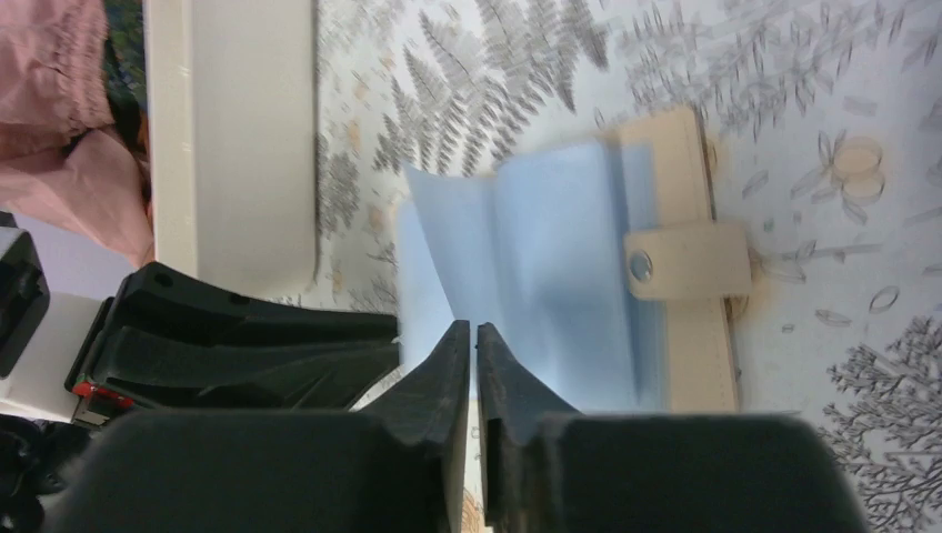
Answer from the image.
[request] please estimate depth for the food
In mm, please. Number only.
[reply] Food not found.
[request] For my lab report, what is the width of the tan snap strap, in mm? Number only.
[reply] 25
